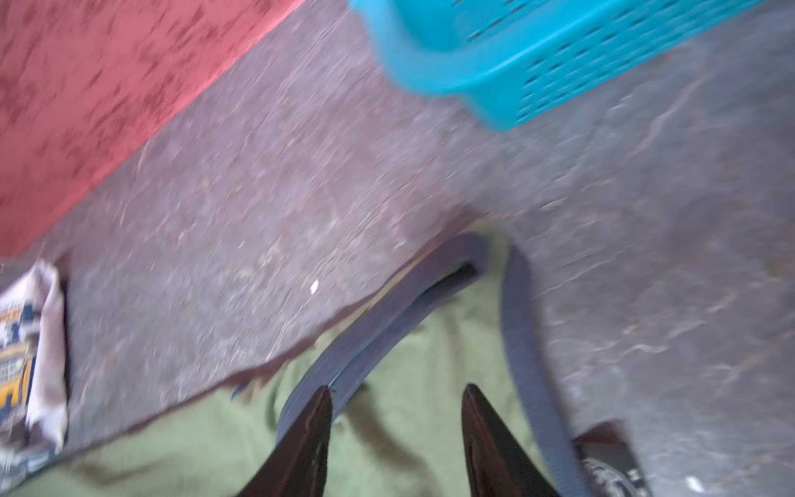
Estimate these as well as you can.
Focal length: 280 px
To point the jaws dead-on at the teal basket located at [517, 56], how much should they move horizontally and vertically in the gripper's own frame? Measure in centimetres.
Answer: 3.9 centimetres right, then 9.7 centimetres up
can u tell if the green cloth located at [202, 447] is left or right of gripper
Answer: left
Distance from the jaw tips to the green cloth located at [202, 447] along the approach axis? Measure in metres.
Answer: around 0.081 metres
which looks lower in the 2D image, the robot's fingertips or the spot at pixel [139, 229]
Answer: the robot's fingertips
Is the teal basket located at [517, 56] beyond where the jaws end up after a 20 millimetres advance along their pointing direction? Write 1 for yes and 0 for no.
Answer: 1
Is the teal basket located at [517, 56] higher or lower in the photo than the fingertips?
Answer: higher
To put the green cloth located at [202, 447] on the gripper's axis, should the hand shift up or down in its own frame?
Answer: down
